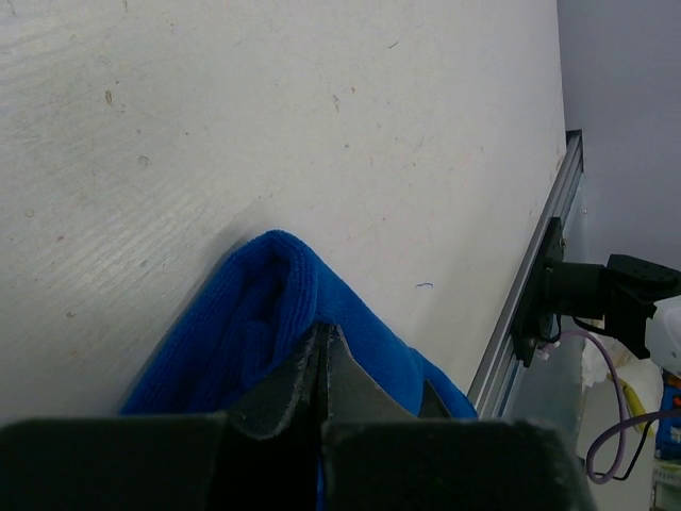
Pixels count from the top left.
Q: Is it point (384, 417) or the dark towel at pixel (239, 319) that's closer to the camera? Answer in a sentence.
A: Point (384, 417) is the nearer one.
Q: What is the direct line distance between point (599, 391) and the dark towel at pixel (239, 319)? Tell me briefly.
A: Approximately 96.2 centimeters.
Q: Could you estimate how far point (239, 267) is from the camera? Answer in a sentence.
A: Point (239, 267) sits about 14.9 centimeters away.
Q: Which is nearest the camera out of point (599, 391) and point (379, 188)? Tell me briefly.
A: Closer: point (379, 188)
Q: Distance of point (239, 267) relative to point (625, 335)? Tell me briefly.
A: roughly 42.9 centimeters
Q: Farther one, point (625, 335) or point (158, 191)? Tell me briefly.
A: Point (625, 335).
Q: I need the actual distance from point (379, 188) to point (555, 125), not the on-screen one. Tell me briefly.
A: Roughly 42.8 centimeters.
